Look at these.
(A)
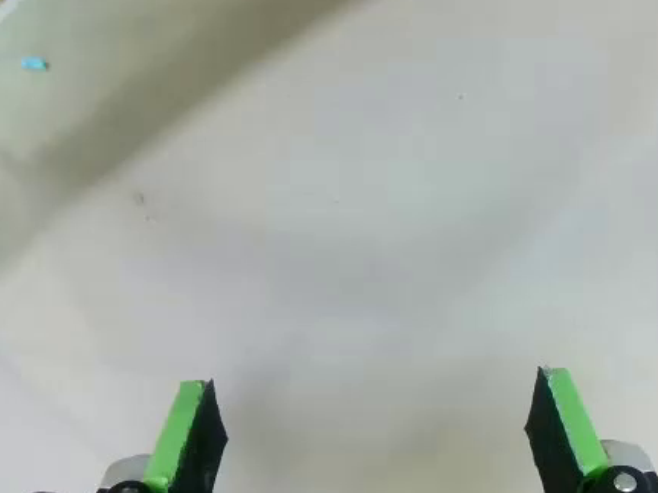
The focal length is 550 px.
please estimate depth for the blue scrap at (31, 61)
28.6 cm.
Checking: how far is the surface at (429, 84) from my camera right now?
23.7 cm.
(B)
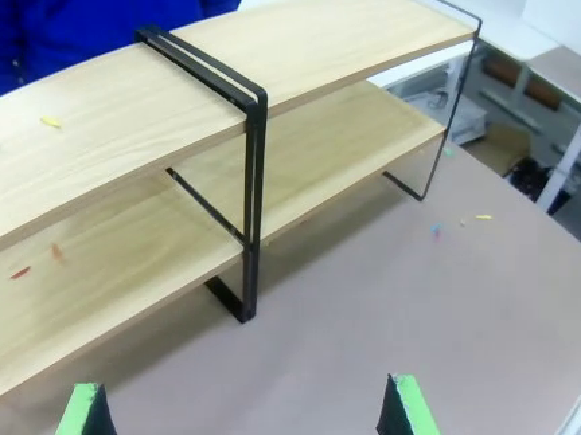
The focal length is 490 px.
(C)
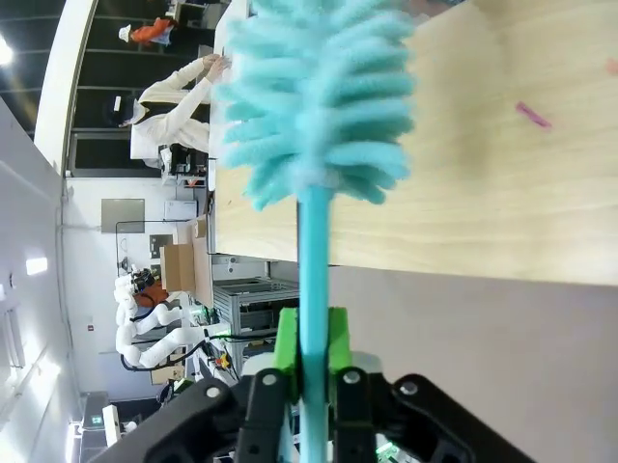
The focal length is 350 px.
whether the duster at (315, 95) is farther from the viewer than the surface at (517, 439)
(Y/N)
N.
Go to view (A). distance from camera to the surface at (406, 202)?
23.5 cm.
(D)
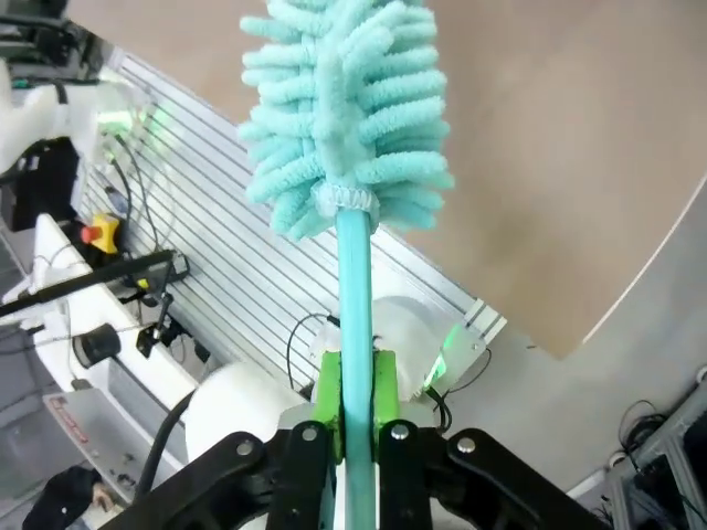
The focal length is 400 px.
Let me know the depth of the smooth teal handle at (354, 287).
11.9 cm.
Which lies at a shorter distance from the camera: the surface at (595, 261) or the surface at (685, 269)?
The surface at (595, 261).
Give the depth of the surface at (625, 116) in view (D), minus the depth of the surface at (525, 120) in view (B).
-233.8 cm.
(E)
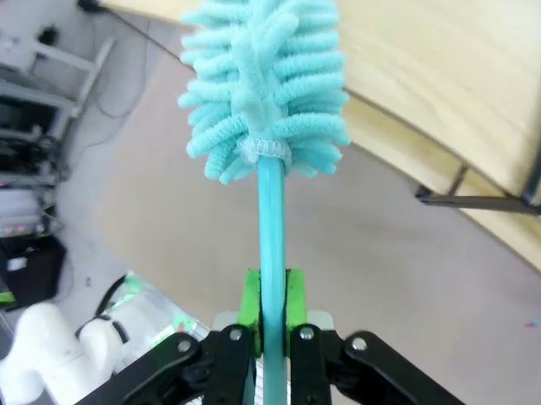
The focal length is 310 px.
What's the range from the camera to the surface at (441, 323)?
48.2 cm.
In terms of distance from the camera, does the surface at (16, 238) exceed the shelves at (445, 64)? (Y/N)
Y.
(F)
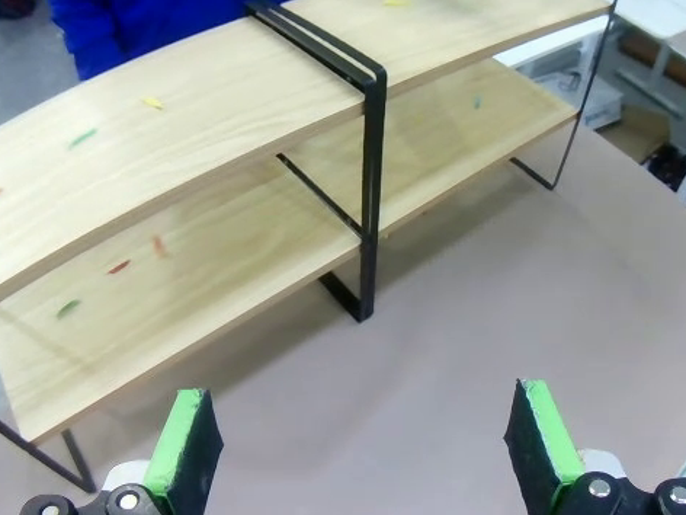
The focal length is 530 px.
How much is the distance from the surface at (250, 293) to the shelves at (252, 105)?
19.3 cm.
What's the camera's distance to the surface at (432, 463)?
56.6 cm.
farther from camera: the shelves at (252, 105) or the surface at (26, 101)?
The surface at (26, 101).
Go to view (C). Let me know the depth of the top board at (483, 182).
20.1 cm.
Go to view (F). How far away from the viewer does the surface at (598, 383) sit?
61.8 cm.
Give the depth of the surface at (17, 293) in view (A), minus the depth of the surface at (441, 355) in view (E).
-20.7 cm.
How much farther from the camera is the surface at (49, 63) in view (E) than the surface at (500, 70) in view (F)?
116.4 cm.
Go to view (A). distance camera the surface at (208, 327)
24.9 cm.
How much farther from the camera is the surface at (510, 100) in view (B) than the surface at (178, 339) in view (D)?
198.3 cm.
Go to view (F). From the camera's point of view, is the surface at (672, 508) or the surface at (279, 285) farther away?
The surface at (279, 285).
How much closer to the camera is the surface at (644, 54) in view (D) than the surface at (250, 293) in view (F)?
20.8 cm.
